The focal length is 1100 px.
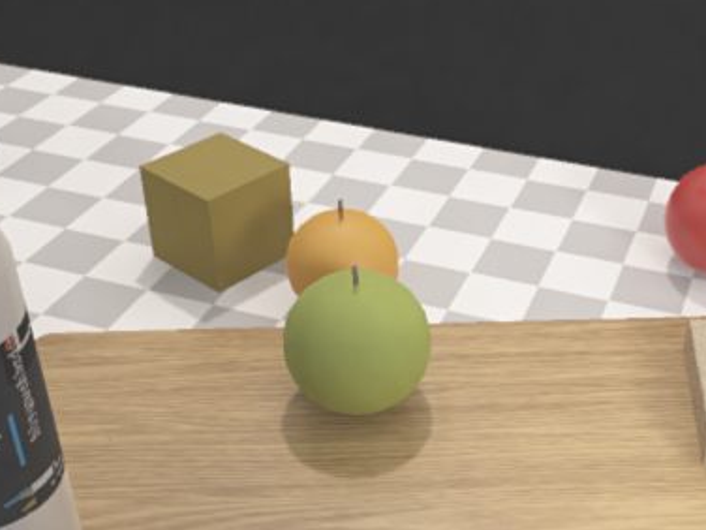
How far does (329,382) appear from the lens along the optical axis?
0.490 m

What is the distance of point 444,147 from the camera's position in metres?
0.761

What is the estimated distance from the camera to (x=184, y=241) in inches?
24.33

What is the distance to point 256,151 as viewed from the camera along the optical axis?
2.073 ft

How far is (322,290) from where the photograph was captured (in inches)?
19.78

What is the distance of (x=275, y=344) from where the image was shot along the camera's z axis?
57.2 cm

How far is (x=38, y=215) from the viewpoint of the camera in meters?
0.693

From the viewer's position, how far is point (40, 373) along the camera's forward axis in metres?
0.413
